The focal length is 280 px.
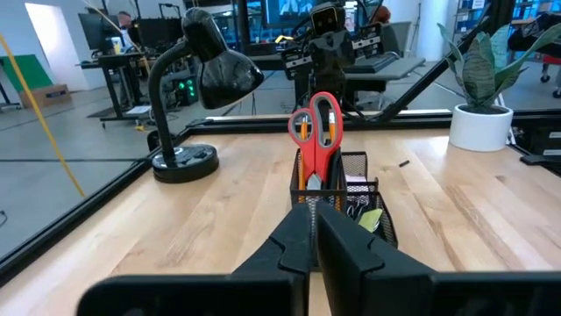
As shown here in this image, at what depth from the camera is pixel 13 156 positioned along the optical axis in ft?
10.506

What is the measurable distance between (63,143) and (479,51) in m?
4.266

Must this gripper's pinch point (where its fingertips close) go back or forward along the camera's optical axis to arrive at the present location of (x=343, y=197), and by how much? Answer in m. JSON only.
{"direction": "forward", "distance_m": 0.152}

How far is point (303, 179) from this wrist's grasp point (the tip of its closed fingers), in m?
0.208

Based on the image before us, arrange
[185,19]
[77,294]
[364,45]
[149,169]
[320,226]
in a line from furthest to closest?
[149,169], [364,45], [185,19], [77,294], [320,226]

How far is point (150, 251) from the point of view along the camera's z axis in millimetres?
344

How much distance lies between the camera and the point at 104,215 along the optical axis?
42.7 centimetres

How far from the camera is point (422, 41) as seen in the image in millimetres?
4140

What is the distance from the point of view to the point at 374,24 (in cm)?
49.2

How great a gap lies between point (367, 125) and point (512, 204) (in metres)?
0.364

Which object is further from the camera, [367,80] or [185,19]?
[367,80]

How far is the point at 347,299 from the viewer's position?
0.068 metres

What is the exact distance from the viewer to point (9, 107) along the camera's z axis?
513.2cm

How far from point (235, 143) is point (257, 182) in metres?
0.215

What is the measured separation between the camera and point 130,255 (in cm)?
34.0

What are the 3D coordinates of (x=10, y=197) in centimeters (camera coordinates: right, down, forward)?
(-224.1, 29.7, 231.7)

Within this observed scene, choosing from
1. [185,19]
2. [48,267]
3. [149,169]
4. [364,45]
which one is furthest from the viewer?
[149,169]

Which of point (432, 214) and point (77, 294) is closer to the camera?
point (77, 294)

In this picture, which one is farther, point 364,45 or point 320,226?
point 364,45

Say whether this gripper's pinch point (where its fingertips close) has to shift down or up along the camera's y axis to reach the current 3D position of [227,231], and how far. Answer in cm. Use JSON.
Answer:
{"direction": "down", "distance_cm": 7.3}

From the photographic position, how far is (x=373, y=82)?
1059mm

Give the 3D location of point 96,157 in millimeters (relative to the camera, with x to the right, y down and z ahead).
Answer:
(-1926, -35, 2914)

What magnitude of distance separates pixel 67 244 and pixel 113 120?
4504mm

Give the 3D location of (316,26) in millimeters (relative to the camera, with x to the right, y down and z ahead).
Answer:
(61, -246, 518)

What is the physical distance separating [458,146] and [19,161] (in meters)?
4.005

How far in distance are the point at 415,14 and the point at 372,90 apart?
3.777m

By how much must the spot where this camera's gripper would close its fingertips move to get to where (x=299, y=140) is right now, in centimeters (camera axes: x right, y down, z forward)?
(0.9, -4.2, 21.3)
